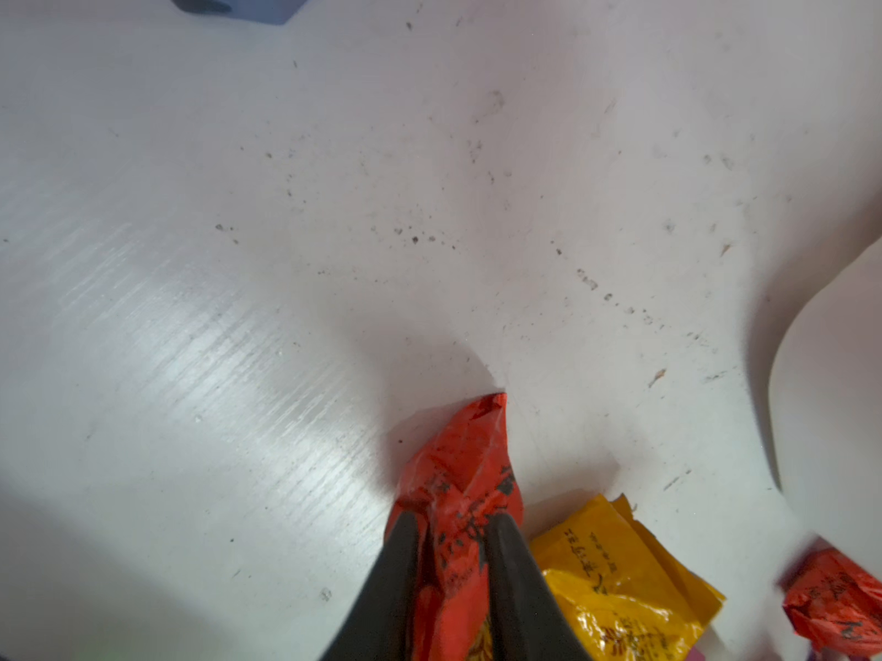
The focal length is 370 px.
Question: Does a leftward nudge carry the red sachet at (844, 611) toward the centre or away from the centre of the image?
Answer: Toward the centre

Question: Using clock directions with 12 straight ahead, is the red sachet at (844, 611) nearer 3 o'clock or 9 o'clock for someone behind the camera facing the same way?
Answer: 3 o'clock

